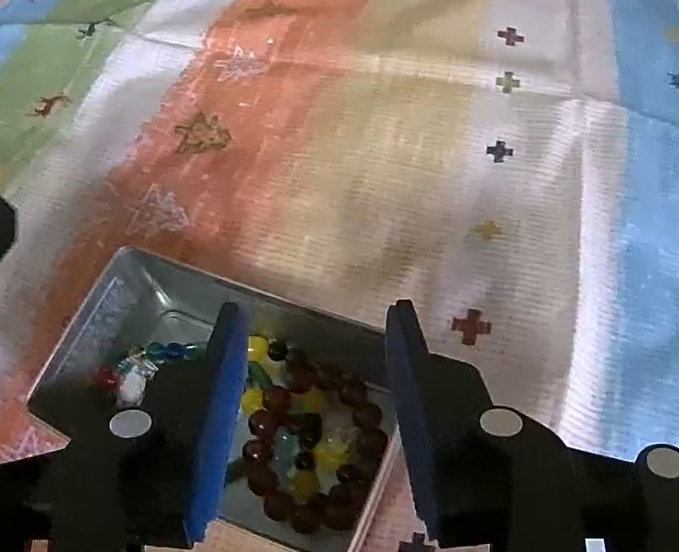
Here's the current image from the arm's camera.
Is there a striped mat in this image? yes
